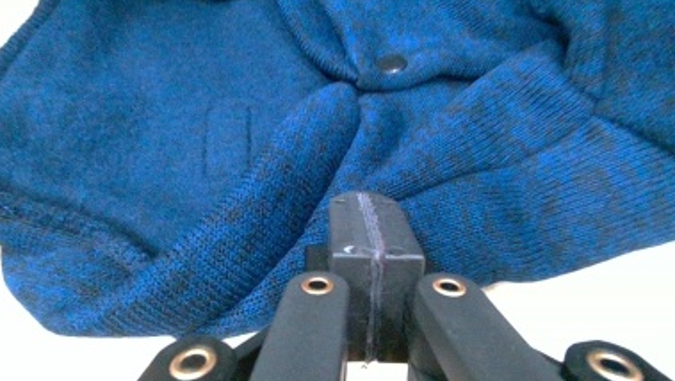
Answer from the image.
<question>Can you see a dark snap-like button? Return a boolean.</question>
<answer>True</answer>
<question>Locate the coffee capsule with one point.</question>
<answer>The camera can't see the coffee capsule from here.</answer>
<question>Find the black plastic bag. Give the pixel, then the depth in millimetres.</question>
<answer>I can't spot any black plastic bag.</answer>
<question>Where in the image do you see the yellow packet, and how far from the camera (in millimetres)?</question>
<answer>I don't see a yellow packet.</answer>
